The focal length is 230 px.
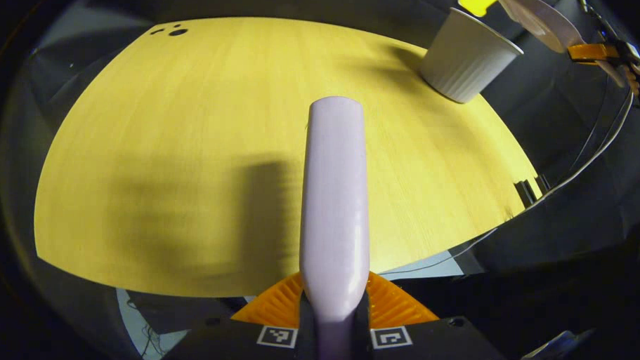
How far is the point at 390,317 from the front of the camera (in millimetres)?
79

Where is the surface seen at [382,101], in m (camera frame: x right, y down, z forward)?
(0.108, -0.155, 0.358)

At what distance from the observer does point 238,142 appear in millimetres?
247

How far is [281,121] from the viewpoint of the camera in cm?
28.0

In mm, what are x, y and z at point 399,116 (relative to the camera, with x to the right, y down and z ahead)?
(133, -122, 347)

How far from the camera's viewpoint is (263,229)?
0.21 meters

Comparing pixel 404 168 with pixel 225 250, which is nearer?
pixel 225 250

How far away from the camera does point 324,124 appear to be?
12.9cm

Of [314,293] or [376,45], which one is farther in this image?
[376,45]

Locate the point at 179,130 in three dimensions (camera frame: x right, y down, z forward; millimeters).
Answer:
(-177, -67, 235)

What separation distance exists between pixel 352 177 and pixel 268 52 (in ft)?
1.29

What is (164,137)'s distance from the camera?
0.741ft

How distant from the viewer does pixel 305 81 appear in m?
0.34

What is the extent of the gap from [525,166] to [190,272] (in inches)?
28.04

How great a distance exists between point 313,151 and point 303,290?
0.09 metres

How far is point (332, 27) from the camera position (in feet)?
1.67

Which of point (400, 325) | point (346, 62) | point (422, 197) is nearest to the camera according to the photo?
point (400, 325)

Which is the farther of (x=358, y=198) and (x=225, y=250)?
(x=225, y=250)

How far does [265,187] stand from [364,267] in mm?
154

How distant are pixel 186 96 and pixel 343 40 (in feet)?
1.39

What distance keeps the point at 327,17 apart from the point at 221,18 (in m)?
0.31

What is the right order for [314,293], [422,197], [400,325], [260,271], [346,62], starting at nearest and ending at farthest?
[400,325] → [314,293] → [260,271] → [422,197] → [346,62]

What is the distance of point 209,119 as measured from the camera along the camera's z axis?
0.833 feet
